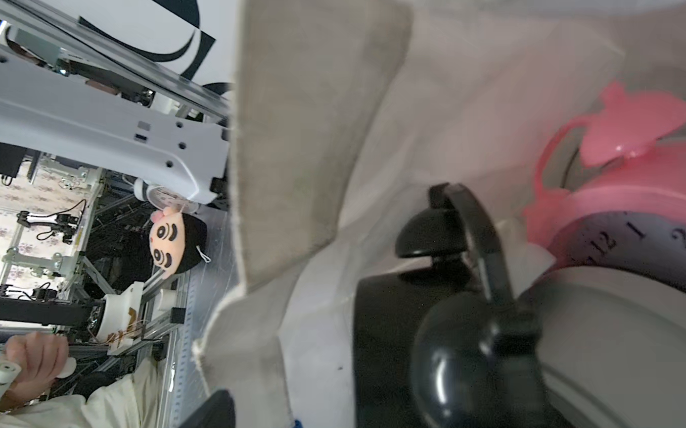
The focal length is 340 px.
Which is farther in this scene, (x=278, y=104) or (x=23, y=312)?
(x=23, y=312)

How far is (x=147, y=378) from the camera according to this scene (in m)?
0.89

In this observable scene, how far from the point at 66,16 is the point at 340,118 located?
0.70 metres

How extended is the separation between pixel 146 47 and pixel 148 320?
1.807 feet

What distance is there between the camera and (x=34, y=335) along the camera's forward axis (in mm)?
705

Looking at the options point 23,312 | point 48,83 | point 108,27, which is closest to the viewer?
point 48,83

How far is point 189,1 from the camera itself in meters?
0.56

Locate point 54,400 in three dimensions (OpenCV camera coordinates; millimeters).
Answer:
(-630, 387, 838)

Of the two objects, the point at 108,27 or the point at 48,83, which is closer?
the point at 48,83

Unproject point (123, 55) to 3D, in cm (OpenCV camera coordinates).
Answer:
(-36.5, -25.0, 62.4)

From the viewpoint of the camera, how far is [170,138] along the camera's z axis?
1.058ft

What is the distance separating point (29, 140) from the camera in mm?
287

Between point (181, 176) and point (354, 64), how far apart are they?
0.996 ft

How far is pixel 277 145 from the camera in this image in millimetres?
67

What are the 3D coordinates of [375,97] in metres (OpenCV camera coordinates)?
(0.007, -0.022, 0.067)

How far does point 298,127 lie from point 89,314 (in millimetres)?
1081

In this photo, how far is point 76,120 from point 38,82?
3.4cm

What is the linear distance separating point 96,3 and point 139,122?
1.237 feet

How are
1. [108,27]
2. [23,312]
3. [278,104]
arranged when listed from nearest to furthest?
[278,104], [108,27], [23,312]

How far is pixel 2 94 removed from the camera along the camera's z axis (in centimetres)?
26.8

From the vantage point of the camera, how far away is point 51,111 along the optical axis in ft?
0.92

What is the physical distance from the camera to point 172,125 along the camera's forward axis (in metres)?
0.33
